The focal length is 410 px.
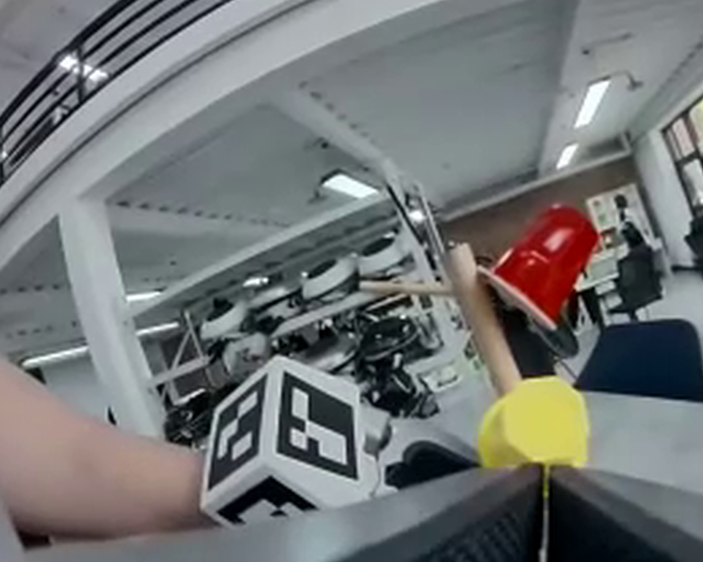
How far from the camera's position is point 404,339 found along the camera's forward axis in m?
2.09

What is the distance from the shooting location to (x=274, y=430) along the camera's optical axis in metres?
0.21

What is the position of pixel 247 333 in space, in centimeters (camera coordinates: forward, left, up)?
(237.5, 56.1, -27.7)

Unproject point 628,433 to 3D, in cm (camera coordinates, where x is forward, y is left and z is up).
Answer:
(49.1, -38.9, -24.3)

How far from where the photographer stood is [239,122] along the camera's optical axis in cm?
305.0

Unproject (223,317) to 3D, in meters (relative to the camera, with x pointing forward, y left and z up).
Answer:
(2.452, 0.712, -0.197)

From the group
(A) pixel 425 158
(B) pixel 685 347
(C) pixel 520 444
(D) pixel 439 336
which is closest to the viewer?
(C) pixel 520 444

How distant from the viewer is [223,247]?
5.44m

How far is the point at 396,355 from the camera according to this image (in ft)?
6.61

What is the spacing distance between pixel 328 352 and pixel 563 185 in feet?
13.20

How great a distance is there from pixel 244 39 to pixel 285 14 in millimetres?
252

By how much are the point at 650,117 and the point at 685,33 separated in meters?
1.49

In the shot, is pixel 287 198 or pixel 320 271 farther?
pixel 287 198

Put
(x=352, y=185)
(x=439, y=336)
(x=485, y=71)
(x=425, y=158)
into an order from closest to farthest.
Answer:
(x=439, y=336) → (x=485, y=71) → (x=352, y=185) → (x=425, y=158)

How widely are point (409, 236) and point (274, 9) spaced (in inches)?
53.43

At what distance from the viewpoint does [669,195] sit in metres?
3.84

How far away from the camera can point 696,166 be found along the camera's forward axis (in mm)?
3540

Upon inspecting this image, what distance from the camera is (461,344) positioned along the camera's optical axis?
1990 millimetres

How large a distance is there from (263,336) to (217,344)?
33.9cm

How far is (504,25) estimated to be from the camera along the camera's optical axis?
2388 mm

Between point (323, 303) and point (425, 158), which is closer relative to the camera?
point (323, 303)

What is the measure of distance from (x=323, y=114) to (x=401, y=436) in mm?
3058
